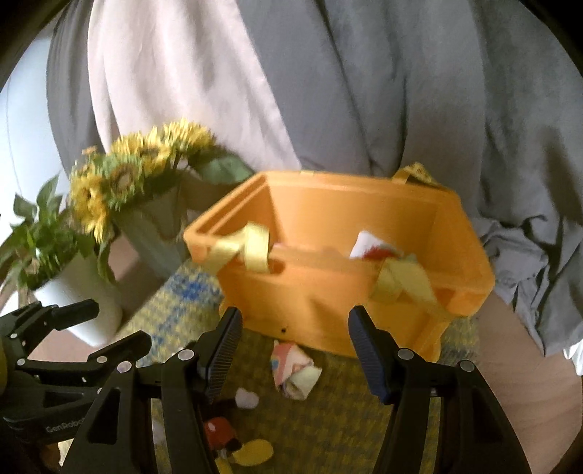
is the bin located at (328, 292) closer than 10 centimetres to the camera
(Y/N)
N

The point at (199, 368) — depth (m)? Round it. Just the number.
0.07

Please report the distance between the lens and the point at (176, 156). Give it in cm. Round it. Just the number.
29

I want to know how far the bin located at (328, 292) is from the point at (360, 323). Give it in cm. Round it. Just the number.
10

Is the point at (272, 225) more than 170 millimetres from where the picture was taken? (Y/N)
Y

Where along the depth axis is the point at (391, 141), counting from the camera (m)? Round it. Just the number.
0.26

